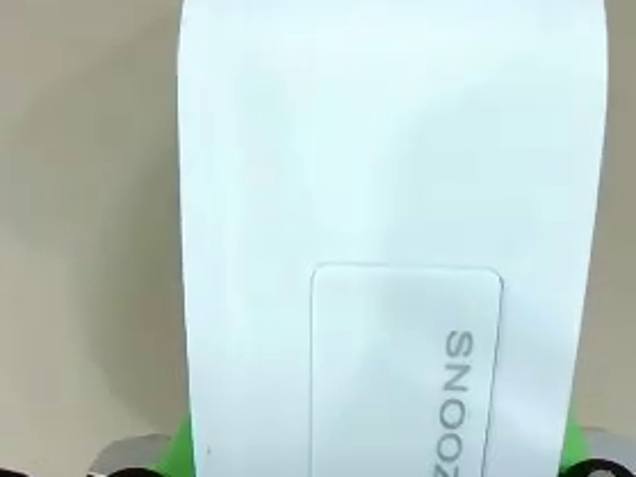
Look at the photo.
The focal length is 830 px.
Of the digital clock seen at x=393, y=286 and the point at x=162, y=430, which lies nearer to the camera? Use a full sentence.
Comparing the digital clock seen at x=393, y=286 with the point at x=162, y=430, the nearer to the camera is the digital clock seen at x=393, y=286.

